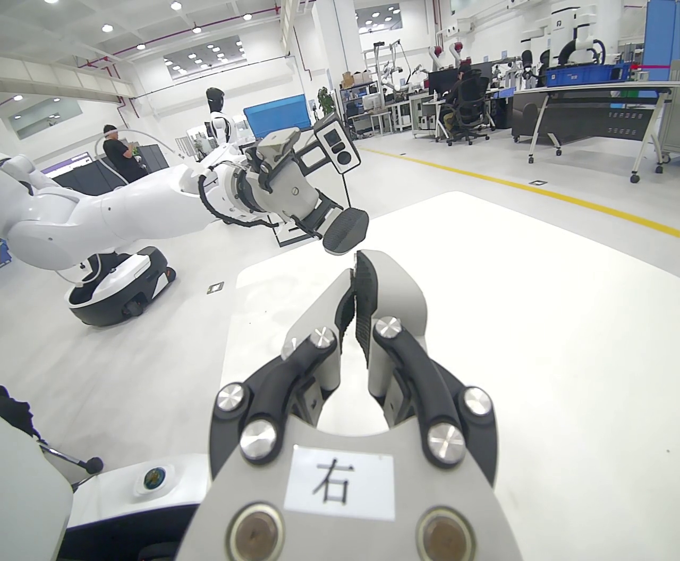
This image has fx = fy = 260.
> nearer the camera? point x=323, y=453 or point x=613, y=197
point x=323, y=453
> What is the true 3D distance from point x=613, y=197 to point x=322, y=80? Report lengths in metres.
5.612
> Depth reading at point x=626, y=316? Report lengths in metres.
0.260
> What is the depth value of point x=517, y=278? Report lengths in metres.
0.355
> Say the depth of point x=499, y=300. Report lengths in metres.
0.331
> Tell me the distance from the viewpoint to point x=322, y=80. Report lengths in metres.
5.319
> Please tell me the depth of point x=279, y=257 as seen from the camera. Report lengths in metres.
0.631
